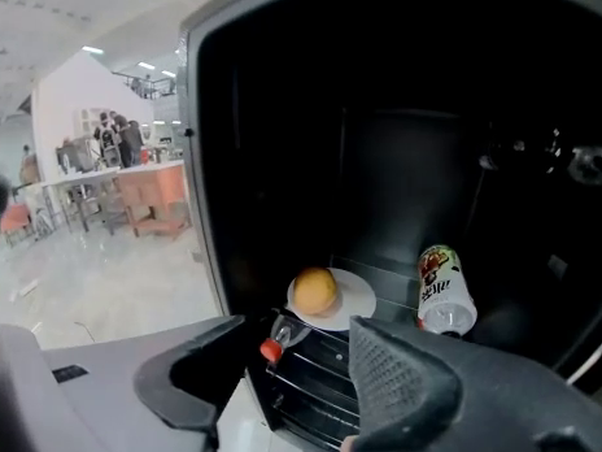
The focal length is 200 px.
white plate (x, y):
(349, 298)
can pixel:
(446, 290)
